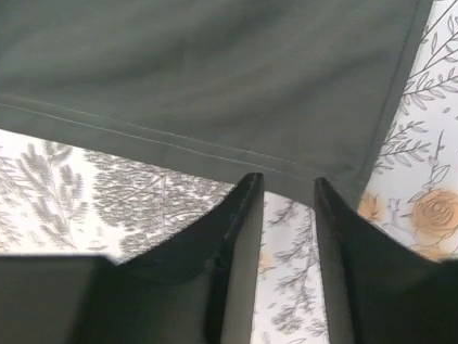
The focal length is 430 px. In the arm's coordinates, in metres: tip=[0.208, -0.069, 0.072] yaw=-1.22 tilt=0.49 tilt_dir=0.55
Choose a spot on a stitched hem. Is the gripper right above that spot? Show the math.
Stitched hem: pixel (168, 140)
Where the gripper would land: (300, 122)
Gap right in the picture ≈ -0.068 m
Gap up in the picture ≈ -0.014 m
Picture right, in the arm's axes = (cos(yaw), sin(yaw)) = (cos(-1.22), sin(-1.22)) = (0.344, -0.939)
Picture up, in the arm's axes = (-sin(yaw), cos(yaw)) = (0.939, 0.344)
Move = gap right × picture right + gap up × picture up = -0.068 × (0.344, -0.939) + (-0.014) × (0.939, 0.344) = (-0.037, 0.059) m
New position = tip + move = (0.208, -0.069) + (-0.037, 0.059) = (0.171, -0.010) m
Length of the move = √((-0.037)² + 0.059²) = 0.070 m
Lined up (within 0.02 m)? 0.070 ≥ 0.02, so no
